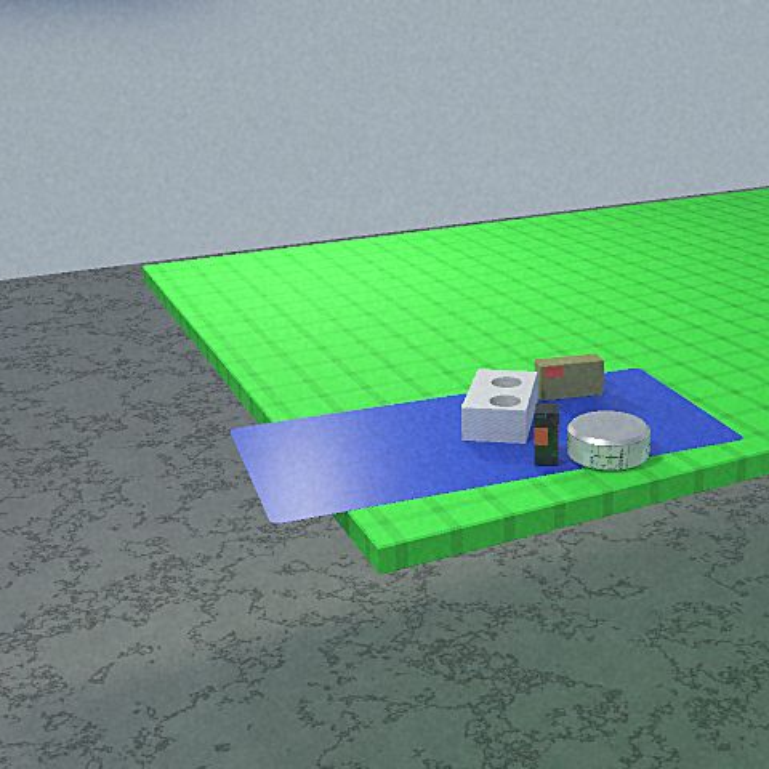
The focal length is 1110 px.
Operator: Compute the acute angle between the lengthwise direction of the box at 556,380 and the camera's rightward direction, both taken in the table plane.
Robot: 10°
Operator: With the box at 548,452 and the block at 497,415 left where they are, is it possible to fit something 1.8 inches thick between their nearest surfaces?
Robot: no
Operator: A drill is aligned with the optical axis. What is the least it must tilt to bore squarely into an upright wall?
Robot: 21°
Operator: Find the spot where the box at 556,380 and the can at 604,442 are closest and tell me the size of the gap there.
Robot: 4.7 inches
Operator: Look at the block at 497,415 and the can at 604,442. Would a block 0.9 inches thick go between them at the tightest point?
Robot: yes
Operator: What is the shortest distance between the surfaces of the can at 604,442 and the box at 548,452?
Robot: 0.4 inches
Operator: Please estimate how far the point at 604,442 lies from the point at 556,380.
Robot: 7.9 inches
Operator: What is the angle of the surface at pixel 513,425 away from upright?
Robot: 0°
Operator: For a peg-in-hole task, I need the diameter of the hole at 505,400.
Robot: 1.4 inches
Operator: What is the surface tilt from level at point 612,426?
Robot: 0°
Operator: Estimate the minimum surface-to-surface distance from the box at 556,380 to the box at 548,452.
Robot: 5.9 inches
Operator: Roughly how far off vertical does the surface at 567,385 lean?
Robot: 0°
